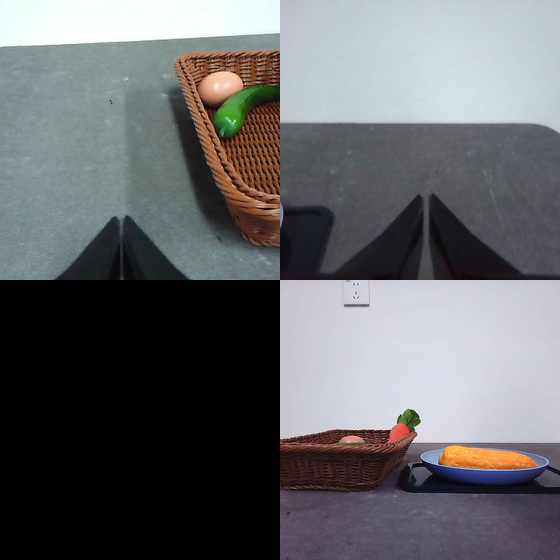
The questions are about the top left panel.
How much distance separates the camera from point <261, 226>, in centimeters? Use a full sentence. The camera sees point <261, 226> at a depth of 24.0cm.
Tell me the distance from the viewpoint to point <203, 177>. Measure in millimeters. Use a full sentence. Point <203, 177> appears at a camera distance of 335mm.
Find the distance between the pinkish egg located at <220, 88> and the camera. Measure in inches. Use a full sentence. The distance between the lens and the pinkish egg located at <220, 88> is 16.1in.
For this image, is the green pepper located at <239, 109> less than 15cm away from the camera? no
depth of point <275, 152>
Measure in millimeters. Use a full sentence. The range from the camera to point <275, 152> is 349mm.
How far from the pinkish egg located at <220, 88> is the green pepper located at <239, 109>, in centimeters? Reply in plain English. Straight-line distance, the green pepper located at <239, 109> to the pinkish egg located at <220, 88>: 5.1cm.
